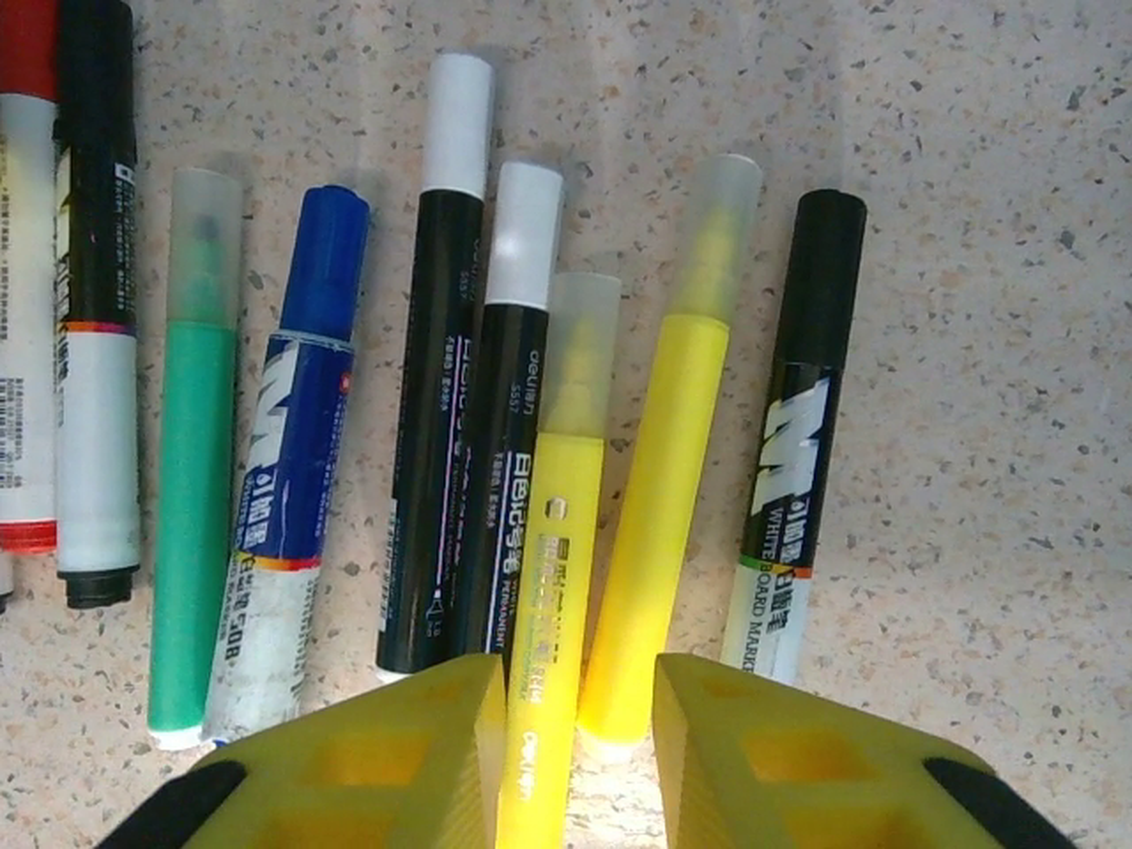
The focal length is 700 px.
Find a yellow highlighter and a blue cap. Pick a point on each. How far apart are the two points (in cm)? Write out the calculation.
Yellow highlighter: pixel (674, 432), depth ≈ 15.0 cm
Blue cap: pixel (321, 301), depth ≈ 15.3 cm
Difference across the image ≈ 8.3 cm
Depth difference = 15.3 - 15.0 = 0.3 cm
Total distance = √(difference across the image² + depth difference²) = √(8.3² + 0.3²) = 8.3 cm
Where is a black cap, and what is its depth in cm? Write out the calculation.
Location: (816, 317)
Opposite edges: (808, 363), (835, 192)
Span in the image = √((835 - 808)² + (363 - 192)²) = 173 px
Actual span ≈ 3.7 cm
Depth = focal length × actual span / span in the image = 700 × 3.7 / 173 = 15.0 cm
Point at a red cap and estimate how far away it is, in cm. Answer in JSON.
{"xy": [22, 538], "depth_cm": 15.9}
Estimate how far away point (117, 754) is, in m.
0.171
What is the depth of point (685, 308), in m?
0.152
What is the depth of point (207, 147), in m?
0.171
